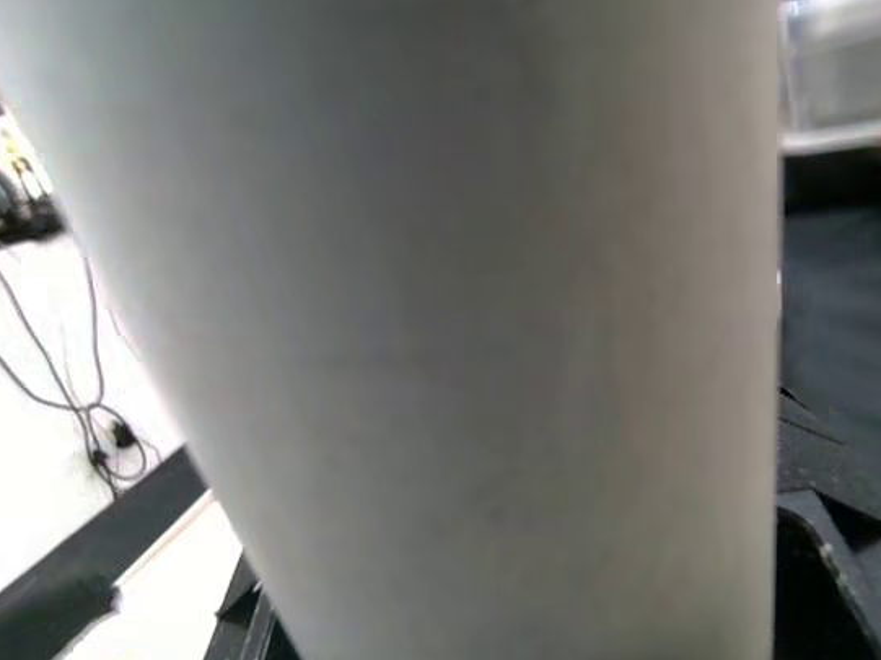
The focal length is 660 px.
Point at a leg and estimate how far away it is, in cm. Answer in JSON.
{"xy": [481, 268], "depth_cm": 4.7}
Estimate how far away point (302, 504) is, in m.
0.057
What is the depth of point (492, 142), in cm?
4.4
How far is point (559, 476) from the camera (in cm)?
5.5
